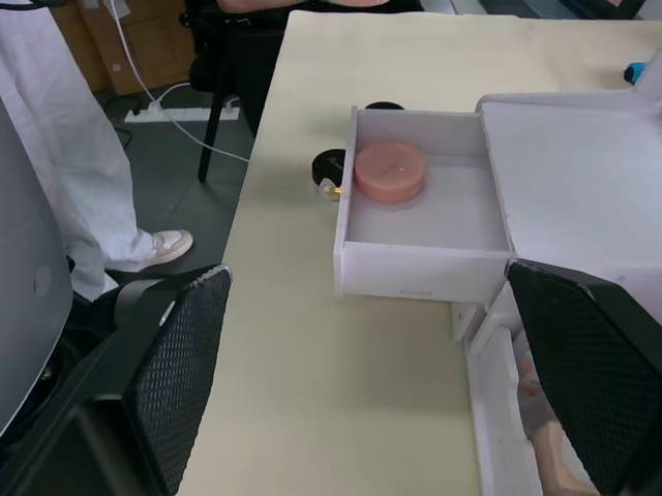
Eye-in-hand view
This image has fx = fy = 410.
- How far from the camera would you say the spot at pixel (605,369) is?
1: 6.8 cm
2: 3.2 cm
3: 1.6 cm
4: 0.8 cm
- 1
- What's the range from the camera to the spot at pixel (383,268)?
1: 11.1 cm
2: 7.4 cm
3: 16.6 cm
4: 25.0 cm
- 4
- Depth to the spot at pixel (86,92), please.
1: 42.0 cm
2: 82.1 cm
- 2
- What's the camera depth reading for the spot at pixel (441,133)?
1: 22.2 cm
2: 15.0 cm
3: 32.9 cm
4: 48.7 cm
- 3
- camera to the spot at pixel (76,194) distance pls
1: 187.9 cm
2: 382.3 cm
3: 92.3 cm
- 3
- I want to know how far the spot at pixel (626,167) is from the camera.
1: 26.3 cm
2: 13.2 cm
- 1
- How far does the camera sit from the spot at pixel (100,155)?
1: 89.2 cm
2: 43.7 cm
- 1
